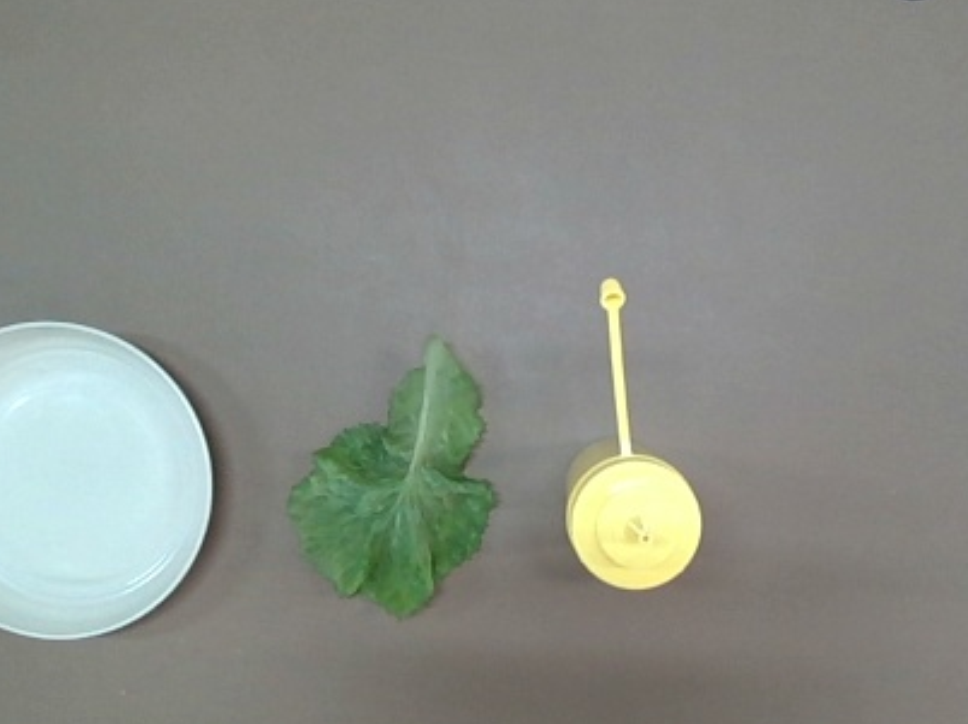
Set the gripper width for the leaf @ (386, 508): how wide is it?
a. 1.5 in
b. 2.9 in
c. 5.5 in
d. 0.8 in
c

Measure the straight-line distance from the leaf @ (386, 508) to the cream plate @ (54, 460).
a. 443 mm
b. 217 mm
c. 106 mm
b

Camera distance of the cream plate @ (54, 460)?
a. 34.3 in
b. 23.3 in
b

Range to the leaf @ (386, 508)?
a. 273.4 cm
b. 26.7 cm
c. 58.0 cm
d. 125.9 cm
c

